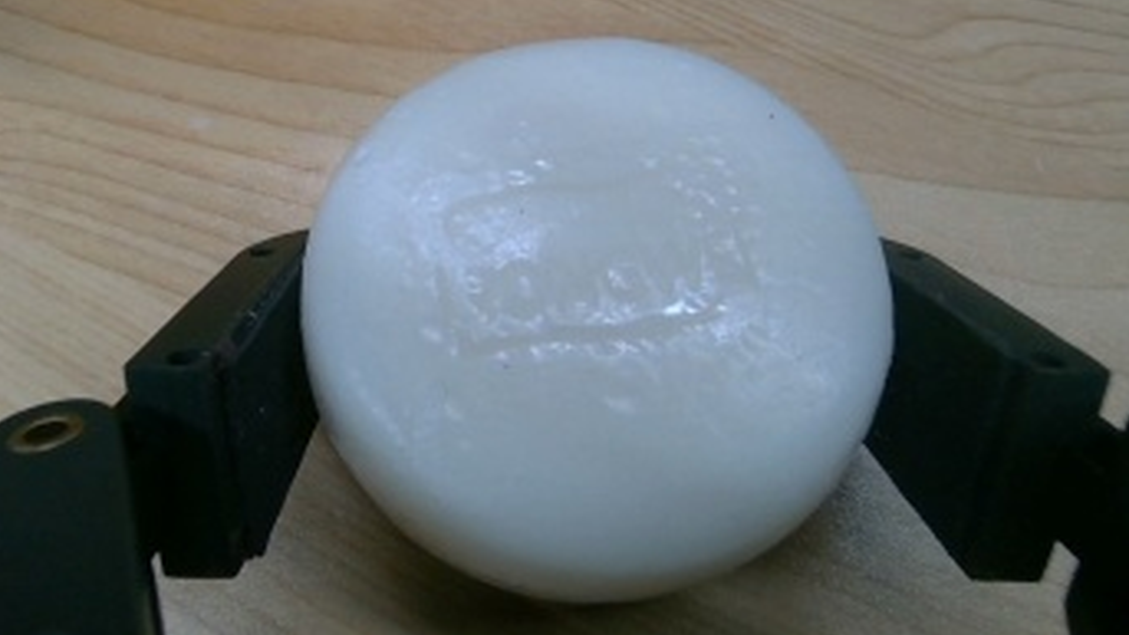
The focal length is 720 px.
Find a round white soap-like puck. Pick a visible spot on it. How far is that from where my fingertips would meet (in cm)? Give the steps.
Where the fingertips would meet: at (572, 291), depth ≈ 11.2 cm
Round white soap-like puck: at (597, 287), depth ≈ 6.9 cm
Forward = object depth - fingertip depth = 6.9 - 11.2 = -4.3 cm
Right of the fingertips ≈ -0.1 cm
Down from the fingertips ≈ -0.3 cm
Distance = √(forward² + right² + down²) = √((-4.3)² + (-0.1)² + (-0.3)²) = 4.3 cm
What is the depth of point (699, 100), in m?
0.080
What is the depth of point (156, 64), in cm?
13.4
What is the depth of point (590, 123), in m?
0.077
